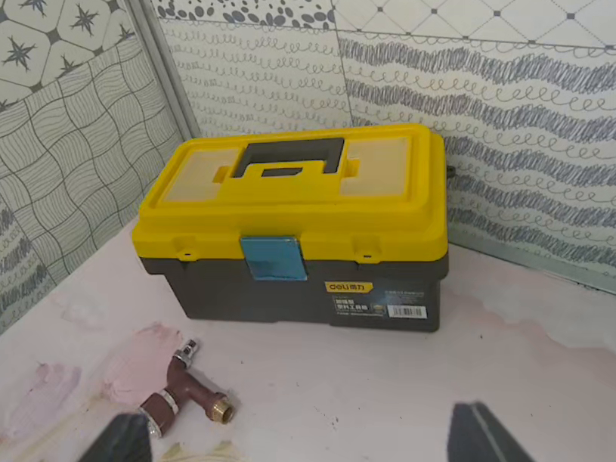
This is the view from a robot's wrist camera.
Quick check: how far is the brown pipe fitting at (185,395) from pixel (136,28)? Use mm.
590
Does the camera see pixel (394,43) at a greater distance than pixel (119,335)? Answer yes or no.
No
Pixel (50,55) or pixel (198,292), farther from camera?
pixel (50,55)
Looking at this photo, is pixel (136,28) farther from the camera than the brown pipe fitting at (185,395)? Answer yes or no.
Yes
distance from pixel (50,55) to pixel (394,43)? Use mm.
536
Tell me the distance from the viewpoint to pixel (580,311). Use mm.
598
From the camera, how far is pixel (290,461)? Use mm.
555
